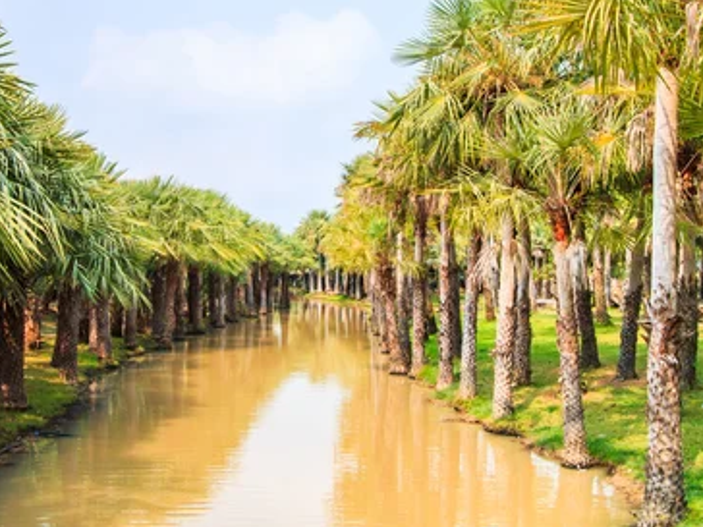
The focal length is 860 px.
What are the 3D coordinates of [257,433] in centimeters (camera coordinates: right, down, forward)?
(-232, 419, 2116)

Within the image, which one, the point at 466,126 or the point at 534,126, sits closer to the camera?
the point at 534,126

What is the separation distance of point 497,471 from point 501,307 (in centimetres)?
468

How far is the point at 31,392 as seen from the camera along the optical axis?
22868mm

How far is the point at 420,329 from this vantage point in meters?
29.5

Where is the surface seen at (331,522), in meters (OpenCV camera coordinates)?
(-0.32, 4.04, 13.50)

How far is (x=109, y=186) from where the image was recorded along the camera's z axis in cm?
2483

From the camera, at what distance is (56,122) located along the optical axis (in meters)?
18.3

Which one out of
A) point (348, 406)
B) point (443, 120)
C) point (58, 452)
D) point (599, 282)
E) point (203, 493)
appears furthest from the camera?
point (599, 282)

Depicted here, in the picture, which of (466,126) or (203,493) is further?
(466,126)

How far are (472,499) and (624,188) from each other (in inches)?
286

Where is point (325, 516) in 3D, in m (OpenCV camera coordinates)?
(-0.42, 4.05, 13.83)

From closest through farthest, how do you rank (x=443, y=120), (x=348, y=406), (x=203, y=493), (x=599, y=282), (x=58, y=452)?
1. (x=203, y=493)
2. (x=58, y=452)
3. (x=443, y=120)
4. (x=348, y=406)
5. (x=599, y=282)

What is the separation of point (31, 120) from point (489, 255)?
10537 millimetres

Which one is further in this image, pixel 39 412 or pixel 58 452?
pixel 39 412

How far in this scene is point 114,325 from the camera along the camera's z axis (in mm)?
42870

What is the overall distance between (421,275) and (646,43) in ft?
68.5

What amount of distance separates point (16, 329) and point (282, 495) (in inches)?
320

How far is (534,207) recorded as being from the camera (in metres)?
18.8

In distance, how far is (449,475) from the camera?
54.6 feet

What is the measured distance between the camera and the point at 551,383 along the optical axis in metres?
23.8

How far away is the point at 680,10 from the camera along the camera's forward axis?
9274 mm

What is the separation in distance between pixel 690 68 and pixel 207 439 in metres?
14.2
